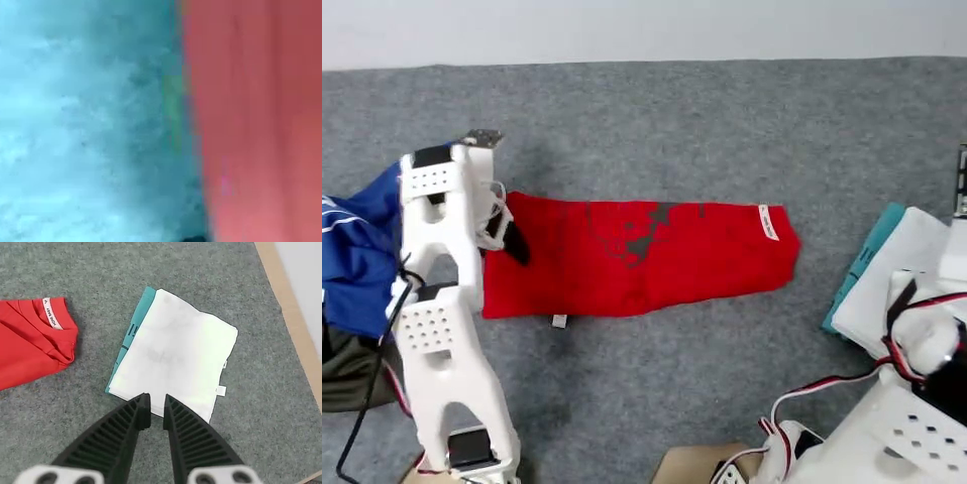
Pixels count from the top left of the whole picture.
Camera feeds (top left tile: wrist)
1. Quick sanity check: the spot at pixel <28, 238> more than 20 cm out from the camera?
No
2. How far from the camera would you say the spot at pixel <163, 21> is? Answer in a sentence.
The scene depth at the spot at pixel <163, 21> is 10.8 cm.
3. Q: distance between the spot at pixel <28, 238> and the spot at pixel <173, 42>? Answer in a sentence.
From the spot at pixel <28, 238> to the spot at pixel <173, 42> it is 5.5 cm.
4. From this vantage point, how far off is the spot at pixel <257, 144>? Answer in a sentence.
From where the picture was taken, the spot at pixel <257, 144> is about 11.0 cm away.
